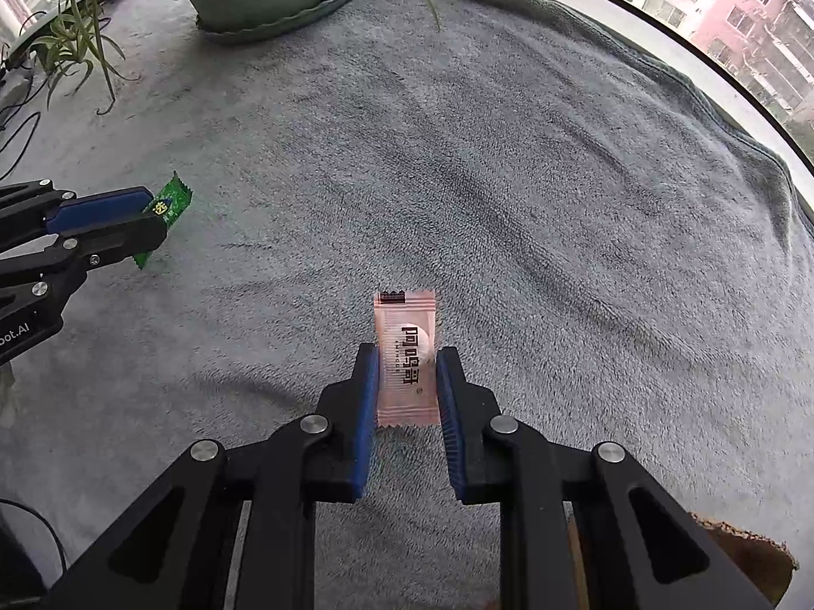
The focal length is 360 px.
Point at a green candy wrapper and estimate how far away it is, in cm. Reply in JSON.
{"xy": [174, 198], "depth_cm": 14.9}
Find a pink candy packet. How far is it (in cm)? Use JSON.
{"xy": [406, 316], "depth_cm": 12.6}
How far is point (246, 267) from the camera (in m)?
0.163
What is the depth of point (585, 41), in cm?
20.8
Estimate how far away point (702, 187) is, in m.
0.167
